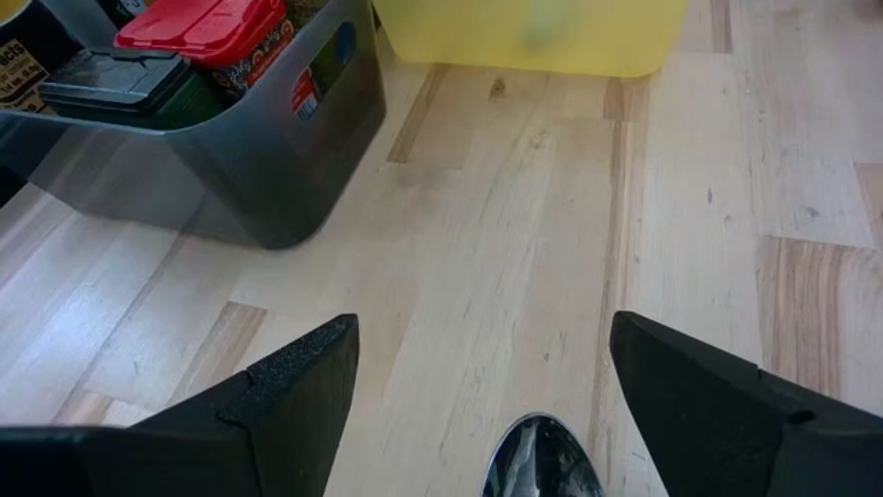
Operator: Answer up or down. In the frame, which way is the red-lidded container at 231,35 from the shiny metal spoon at 541,467?
Robot: up
Operator: gripper close to the red-lidded container at 231,35: should it move right or left to line up?
Robot: left
Operator: So in this shot, is the shiny metal spoon at 541,467 right or left of the red-lidded container at 231,35?
Robot: right
